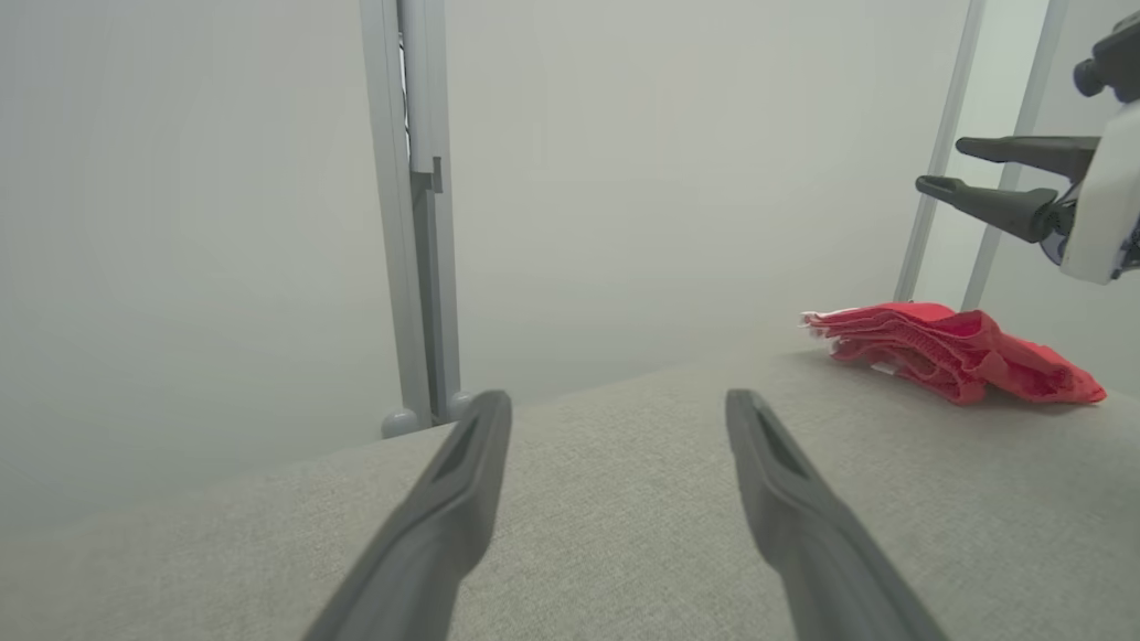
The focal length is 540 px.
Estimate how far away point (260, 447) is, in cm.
52.2
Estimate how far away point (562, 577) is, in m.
0.204
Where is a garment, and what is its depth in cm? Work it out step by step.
Location: (954, 353)
Opposite edges: (840, 310), (1093, 403)
Size in pixels = sqrt((1093 - 840)**2 + (403 - 310)**2) = 270 px
Physical size ~ 19.1 cm
Depth = focal length * physical size / size in pixels = 540 * 19.1 / 270 = 38.2 cm
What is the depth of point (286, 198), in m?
0.466
